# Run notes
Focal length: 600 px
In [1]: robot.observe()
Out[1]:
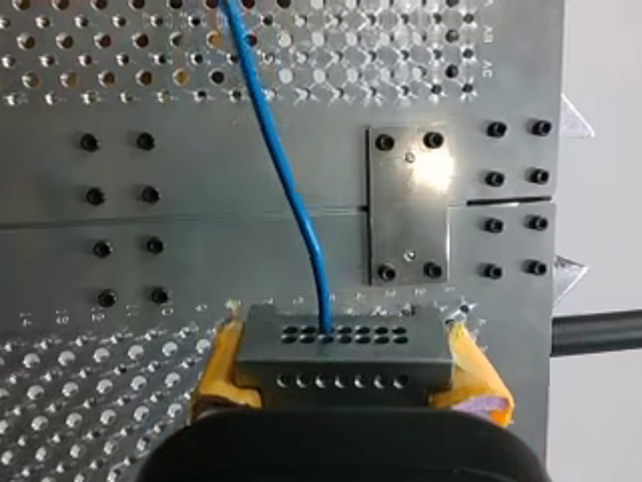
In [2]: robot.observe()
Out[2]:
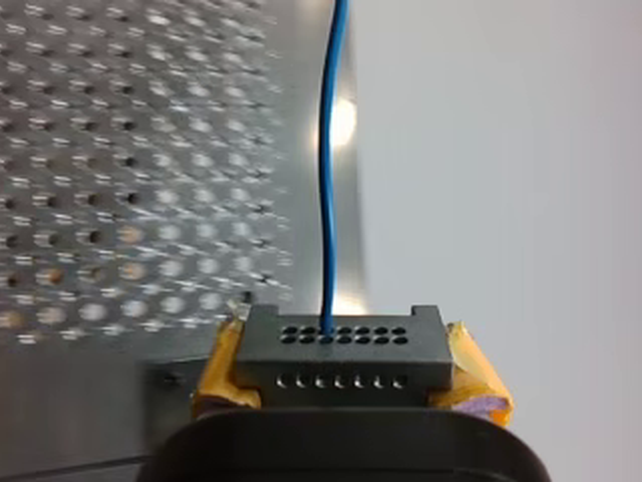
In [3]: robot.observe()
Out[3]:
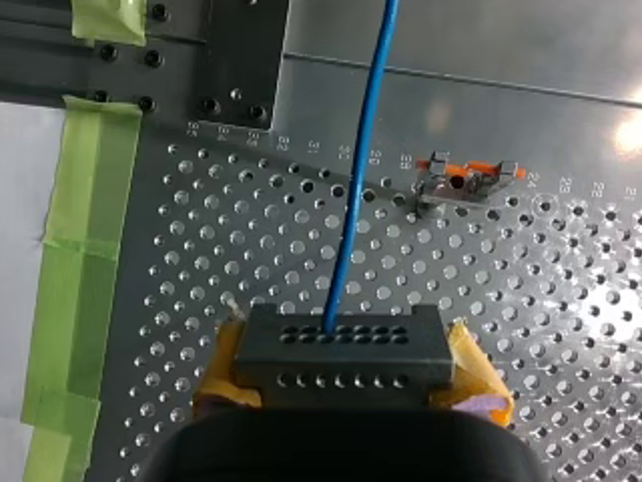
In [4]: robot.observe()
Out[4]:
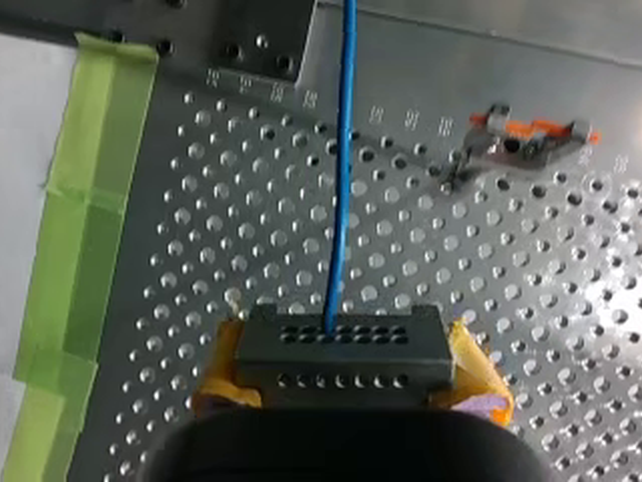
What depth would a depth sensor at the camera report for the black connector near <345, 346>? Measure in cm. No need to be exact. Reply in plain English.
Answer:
The camera is 12 cm from the black connector near <345, 346>.
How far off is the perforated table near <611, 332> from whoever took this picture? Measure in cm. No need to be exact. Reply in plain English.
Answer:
Close to 34 cm.
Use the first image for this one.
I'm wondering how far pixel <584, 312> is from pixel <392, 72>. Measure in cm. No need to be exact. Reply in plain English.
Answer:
They're about 24 cm apart.
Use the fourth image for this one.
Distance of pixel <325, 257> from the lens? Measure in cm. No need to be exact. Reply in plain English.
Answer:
About 36 cm from the camera.
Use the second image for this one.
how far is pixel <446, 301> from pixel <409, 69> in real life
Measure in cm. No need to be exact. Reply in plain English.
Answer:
About 15 cm.
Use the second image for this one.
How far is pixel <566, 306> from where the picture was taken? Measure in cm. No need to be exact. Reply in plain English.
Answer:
It's 40 cm away.
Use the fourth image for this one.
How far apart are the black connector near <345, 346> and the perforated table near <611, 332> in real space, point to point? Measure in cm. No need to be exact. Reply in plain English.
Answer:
approx 27 cm
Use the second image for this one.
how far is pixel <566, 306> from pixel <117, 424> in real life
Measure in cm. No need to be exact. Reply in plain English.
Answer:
That's roughly 29 cm.
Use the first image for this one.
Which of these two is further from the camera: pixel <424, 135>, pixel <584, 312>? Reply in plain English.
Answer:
The farther one is pixel <584, 312>.
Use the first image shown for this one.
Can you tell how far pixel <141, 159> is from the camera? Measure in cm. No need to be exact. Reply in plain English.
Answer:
Its depth is about 35 cm.
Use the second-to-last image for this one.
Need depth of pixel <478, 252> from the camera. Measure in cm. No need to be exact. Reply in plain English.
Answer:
38 cm or so.
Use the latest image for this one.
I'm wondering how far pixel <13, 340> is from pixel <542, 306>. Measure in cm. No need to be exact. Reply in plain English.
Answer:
Estimated: 32 cm.
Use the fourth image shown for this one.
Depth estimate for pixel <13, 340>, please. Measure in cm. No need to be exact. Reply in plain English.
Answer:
Pixel <13, 340> sits about 38 cm away.
